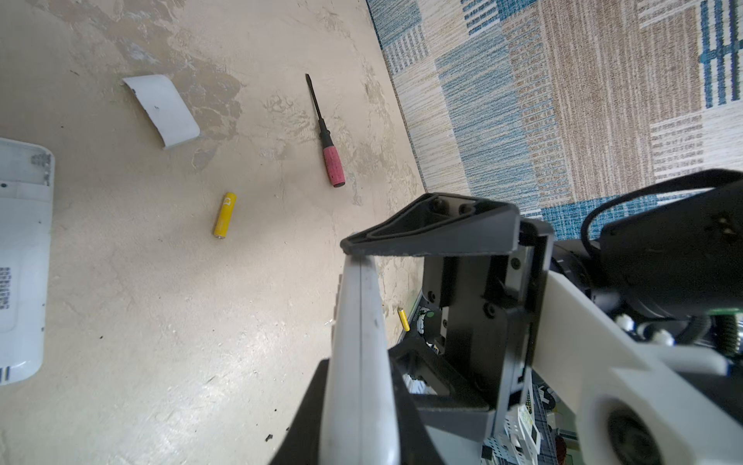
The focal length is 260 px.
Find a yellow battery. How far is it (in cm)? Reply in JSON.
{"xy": [228, 204], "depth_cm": 25.4}
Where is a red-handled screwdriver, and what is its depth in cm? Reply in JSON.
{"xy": [334, 167], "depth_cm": 38.1}
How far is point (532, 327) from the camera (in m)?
0.138
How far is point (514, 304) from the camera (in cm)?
13.5
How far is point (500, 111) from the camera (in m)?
0.597
